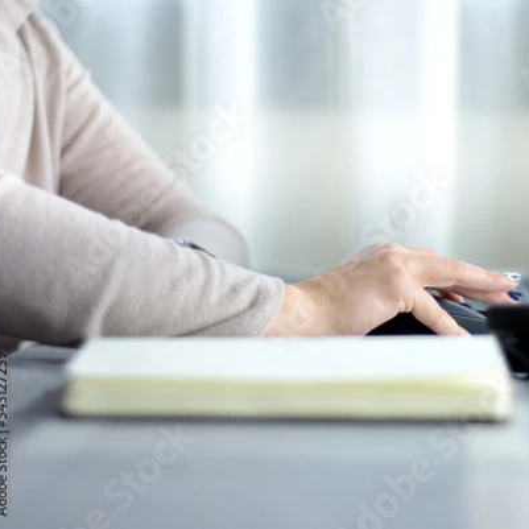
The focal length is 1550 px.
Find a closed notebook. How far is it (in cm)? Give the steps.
Location: (292, 380)
Edge pixels: (70, 380), (509, 380)
Apparent span = 509 - 70 = 439 px
True span ~ 19.0 cm
Distance from the camera = focal length * true span / apparent span = 1550 * 19.0 / 439 = 67.1 cm
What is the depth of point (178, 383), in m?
0.670
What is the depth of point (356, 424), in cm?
67.3
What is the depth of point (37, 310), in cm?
78.9
